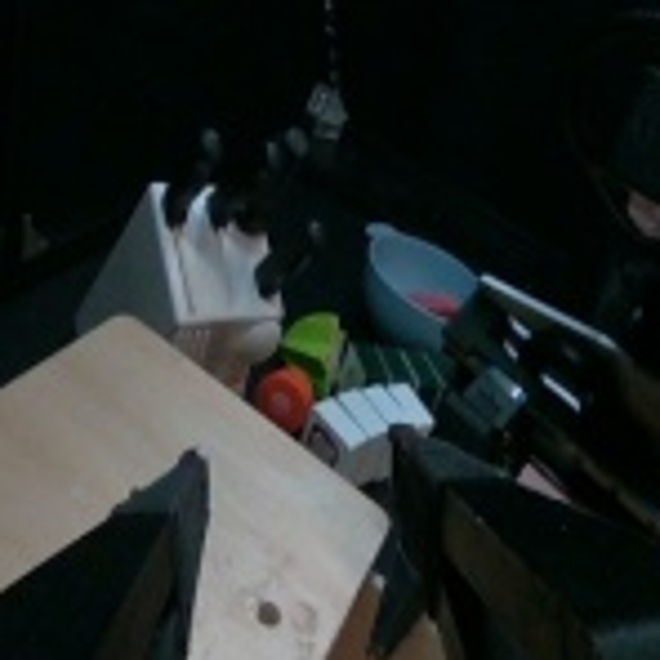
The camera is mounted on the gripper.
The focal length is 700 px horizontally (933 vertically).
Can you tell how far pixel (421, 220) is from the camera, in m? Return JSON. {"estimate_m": 0.772}
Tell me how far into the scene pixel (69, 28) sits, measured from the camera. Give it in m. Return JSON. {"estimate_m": 0.441}
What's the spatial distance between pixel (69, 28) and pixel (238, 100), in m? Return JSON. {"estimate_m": 0.239}
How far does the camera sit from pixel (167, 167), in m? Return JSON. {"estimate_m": 0.595}
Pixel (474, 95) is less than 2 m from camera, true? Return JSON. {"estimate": true}
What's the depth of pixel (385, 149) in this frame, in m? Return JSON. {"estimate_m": 0.852}
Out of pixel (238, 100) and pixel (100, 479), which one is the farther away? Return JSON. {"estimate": "pixel (238, 100)"}
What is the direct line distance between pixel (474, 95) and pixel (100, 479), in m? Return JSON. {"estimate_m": 0.646}
